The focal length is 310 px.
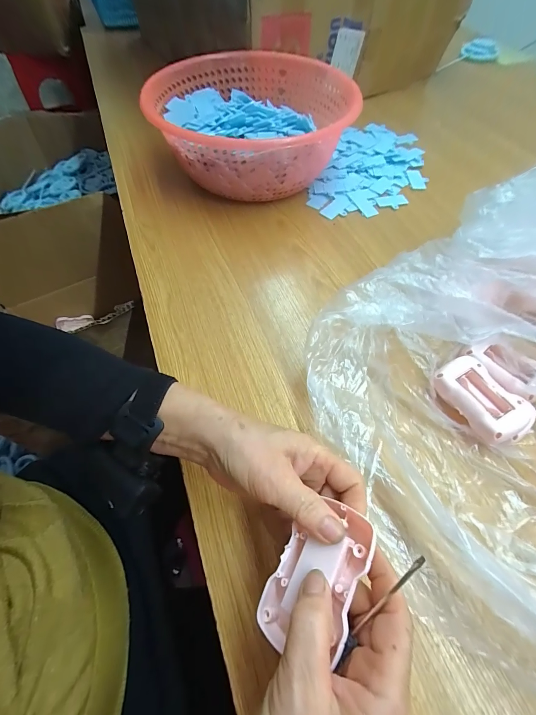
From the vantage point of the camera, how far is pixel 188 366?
0.353 metres

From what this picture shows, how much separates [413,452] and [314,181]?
478 mm

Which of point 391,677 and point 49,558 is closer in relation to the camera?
point 391,677

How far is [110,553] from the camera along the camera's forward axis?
13.13 inches

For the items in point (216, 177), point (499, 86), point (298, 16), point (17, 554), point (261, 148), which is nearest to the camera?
point (17, 554)

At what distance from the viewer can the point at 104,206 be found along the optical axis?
0.699 metres

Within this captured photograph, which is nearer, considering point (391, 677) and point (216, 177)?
point (391, 677)

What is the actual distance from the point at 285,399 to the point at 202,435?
4.98 inches

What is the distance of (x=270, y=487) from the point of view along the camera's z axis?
0.196 m

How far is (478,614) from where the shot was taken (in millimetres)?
228

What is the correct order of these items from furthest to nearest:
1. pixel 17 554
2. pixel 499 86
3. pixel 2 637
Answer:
pixel 499 86
pixel 17 554
pixel 2 637

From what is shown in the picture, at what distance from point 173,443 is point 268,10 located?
78.7 cm

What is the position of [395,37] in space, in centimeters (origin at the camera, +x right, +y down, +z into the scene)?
(28.9, -72.1, 70.3)

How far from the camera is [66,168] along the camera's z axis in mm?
1204

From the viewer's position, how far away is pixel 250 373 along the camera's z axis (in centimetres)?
34.7

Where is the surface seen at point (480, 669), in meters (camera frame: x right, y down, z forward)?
(0.154, 0.226, 0.220)

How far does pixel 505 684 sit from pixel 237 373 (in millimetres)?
324

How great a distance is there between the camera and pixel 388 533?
25.6 cm

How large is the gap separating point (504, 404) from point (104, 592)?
1.389 feet

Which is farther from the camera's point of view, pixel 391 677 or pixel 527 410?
pixel 527 410

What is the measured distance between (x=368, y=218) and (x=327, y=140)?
0.135m

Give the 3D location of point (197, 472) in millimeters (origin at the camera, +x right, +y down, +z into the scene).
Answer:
(-66, 108, 290)

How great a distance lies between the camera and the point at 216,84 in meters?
0.582
